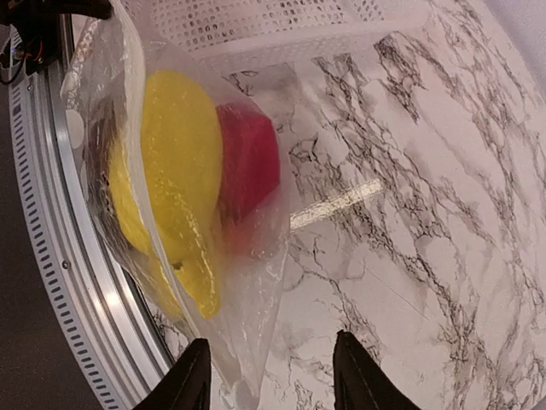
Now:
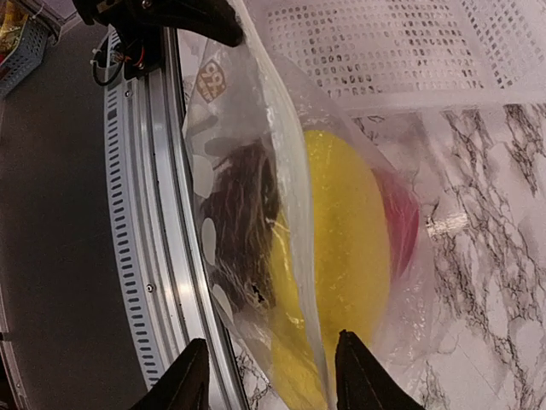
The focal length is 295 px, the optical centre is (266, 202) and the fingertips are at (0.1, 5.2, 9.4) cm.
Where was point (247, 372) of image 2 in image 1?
[167, 330]
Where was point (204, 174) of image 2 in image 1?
[75, 125]
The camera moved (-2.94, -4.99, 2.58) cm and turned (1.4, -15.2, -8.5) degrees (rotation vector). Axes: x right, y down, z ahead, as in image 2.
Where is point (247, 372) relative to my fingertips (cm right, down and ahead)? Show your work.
Match in image 1: (167, 330)
Lens distortion: too large to triangulate
Depth: about 29.0 cm
Right of the camera: about -2.0 cm
Down from the camera: about 18.8 cm
From the fingertips = (right, down, depth) - fingertips = (-2.0, 18.8, 29.0) - (0.1, 5.2, 9.4) = (-2.1, 13.6, 19.6) cm
If I closed now, would that point be between the fingertips? no
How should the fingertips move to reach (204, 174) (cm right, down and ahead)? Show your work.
Match in image 1: (75, 125)
Lens distortion: too large to triangulate
Depth: about 17.5 cm
Right of the camera = (x - centre x) * depth / focal length = (204 - 266) * 17.5 / 295 = -3.7 cm
Down from the camera = (y - centre y) * depth / focal length = (174 - 202) * 17.5 / 295 = -1.7 cm
From the fingertips = (right, down, depth) - fingertips = (-3.7, -1.7, 17.5) - (0.1, 5.2, 9.4) = (-3.8, -6.9, 8.1) cm
If I closed now, would that point be between the fingertips? no
